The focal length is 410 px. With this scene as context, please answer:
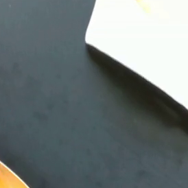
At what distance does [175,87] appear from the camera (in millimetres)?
480

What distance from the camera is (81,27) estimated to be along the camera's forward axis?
57.4 cm

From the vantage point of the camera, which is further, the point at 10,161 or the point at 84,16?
the point at 84,16

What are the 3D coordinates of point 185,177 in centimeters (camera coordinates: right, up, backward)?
(9.7, -8.9, -43.9)

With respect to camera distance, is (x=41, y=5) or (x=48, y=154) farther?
(x=41, y=5)

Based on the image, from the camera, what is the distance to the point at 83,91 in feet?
1.65

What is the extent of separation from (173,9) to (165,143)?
0.15m

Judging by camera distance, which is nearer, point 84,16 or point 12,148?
point 12,148

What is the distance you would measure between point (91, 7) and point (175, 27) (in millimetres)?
168

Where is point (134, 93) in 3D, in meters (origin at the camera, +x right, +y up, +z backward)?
(0.049, 0.001, -0.509)

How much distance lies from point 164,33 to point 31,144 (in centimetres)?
19.5

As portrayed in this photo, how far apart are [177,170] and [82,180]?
10.4 centimetres

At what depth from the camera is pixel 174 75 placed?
1.571ft

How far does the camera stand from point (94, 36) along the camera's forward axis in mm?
536

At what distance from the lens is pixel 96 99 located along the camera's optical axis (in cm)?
49.8

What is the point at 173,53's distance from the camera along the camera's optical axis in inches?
18.74

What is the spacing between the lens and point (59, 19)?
580 millimetres

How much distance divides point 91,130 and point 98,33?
0.13 meters

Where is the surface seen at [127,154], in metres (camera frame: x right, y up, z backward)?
(0.036, -0.066, -0.452)

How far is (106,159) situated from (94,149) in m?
0.02

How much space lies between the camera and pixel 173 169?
0.44m
